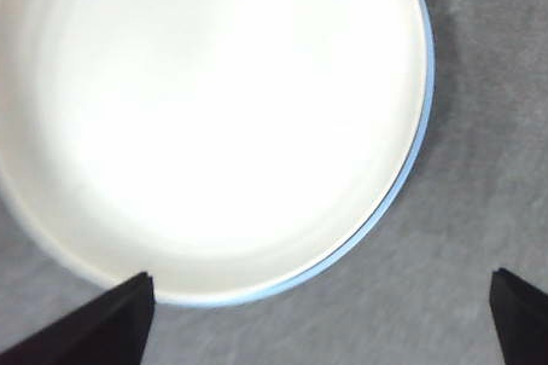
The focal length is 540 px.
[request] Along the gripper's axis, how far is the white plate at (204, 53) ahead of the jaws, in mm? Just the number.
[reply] 167
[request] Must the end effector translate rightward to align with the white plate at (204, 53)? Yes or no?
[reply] No
